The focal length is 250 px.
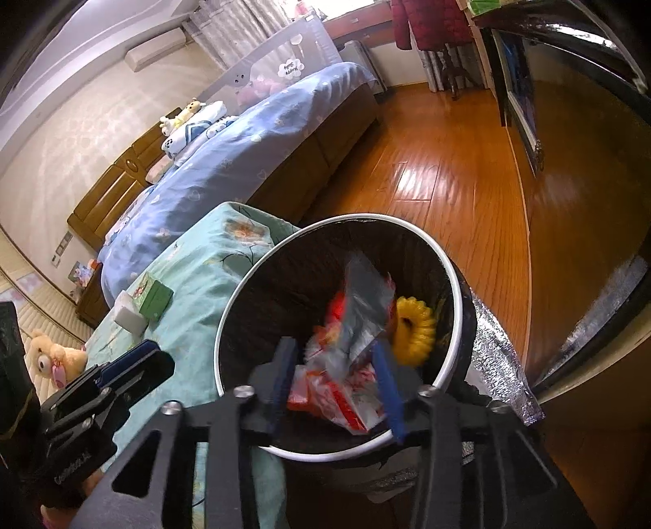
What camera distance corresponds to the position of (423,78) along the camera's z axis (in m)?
1.603

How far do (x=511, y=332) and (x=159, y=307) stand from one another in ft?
2.255

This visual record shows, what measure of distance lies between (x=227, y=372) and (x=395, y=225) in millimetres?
184

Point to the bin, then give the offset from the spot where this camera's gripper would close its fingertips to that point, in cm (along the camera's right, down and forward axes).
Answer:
(454, 285), offset (7.3, -3.4, 1.0)

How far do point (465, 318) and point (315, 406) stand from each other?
0.160m

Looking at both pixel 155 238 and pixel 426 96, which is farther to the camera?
pixel 426 96

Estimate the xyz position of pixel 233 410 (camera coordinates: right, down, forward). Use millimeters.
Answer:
(-30, 40, 66)

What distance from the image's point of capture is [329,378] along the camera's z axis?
0.722 ft

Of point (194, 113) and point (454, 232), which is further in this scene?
point (194, 113)

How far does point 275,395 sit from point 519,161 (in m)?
0.854

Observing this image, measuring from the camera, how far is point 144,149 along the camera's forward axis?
175.5 cm

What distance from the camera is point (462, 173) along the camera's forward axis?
2.821 feet

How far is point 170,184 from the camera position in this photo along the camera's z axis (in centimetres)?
61.6

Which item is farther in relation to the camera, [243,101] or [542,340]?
[243,101]

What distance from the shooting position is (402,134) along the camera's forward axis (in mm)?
1248

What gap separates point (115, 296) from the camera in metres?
0.478

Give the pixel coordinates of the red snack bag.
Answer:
(358, 313)

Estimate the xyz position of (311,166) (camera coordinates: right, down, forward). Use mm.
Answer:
(-82, -492, 1003)

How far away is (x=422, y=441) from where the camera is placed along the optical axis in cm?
6.3
